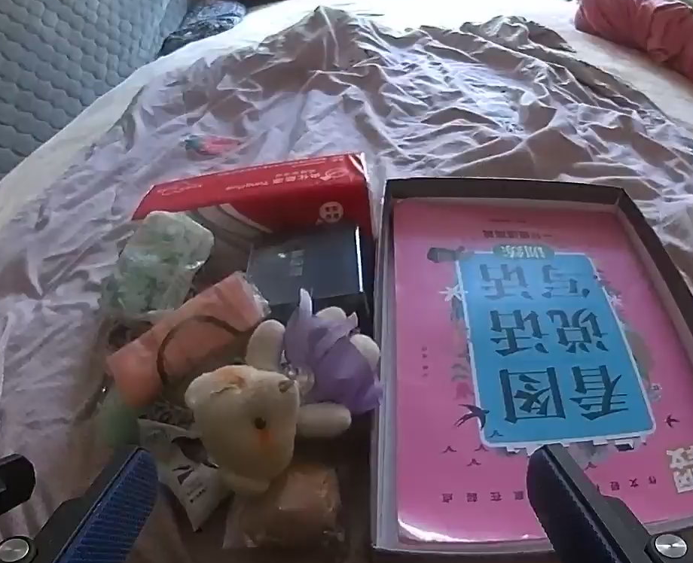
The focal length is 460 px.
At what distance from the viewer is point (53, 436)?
256mm

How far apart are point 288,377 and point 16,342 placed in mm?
284

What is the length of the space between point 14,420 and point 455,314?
33.0cm

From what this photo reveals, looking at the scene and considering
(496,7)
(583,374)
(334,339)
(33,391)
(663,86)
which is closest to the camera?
(334,339)

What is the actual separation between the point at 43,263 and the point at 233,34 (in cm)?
104.2

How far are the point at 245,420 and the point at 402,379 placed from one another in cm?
11.4

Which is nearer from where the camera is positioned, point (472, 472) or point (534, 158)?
point (472, 472)

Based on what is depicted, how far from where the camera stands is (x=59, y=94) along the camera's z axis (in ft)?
2.668

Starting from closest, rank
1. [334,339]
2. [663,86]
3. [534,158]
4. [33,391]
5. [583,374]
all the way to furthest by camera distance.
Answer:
[334,339] < [583,374] < [33,391] < [534,158] < [663,86]

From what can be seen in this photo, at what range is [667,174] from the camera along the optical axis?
0.451 meters

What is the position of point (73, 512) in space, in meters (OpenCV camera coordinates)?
(-0.056, 0.046, 0.074)

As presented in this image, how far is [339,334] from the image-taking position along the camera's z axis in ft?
0.737

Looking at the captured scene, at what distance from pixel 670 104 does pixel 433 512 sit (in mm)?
805

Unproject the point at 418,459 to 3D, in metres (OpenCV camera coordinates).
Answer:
(0.039, 0.095, 0.234)

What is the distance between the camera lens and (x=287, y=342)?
0.737 ft

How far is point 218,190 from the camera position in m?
0.331

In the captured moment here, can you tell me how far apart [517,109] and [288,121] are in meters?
0.318

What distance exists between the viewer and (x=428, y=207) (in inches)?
15.57

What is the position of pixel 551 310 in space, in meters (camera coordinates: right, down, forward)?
(0.143, 0.019, 0.305)

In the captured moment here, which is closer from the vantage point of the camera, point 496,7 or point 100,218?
point 100,218

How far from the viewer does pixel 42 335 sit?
0.333m

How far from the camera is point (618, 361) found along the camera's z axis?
0.266 meters

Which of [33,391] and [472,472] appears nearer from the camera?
[472,472]
